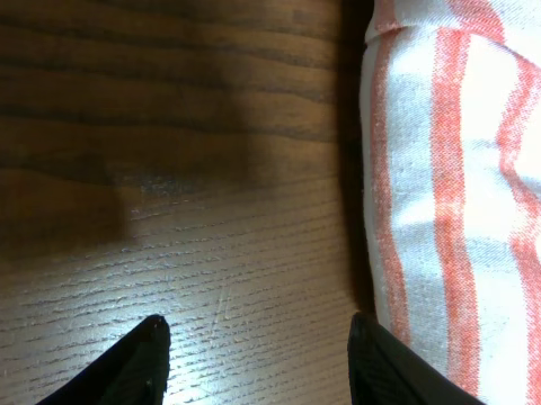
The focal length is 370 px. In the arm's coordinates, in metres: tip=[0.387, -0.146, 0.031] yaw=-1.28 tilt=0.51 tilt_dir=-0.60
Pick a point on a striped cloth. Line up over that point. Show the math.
Striped cloth: pixel (485, 88)
Where the gripper would land: (203, 280)
Error right in the image ~ 0.093 m
Error up in the image ~ 0.069 m
Image right, in the arm's axes = (cos(yaw), sin(yaw)) = (cos(-1.28), sin(-1.28)) = (0.287, -0.958)
Image up, in the arm's axes = (-sin(yaw), cos(yaw)) = (0.958, 0.287)
Move = error right * image right + error up * image up = 0.093 * (0.287, -0.958) + 0.069 * (0.958, 0.287) = (0.093, -0.069) m
New position = tip + move = (0.387, -0.146) + (0.093, -0.069) = (0.480, -0.215) m
Length of the move = sqrt(0.093**2 + (-0.069)**2) = 0.116 m
Lined up before the move (within 0.02 m)? 0.116 >= 0.02, so no
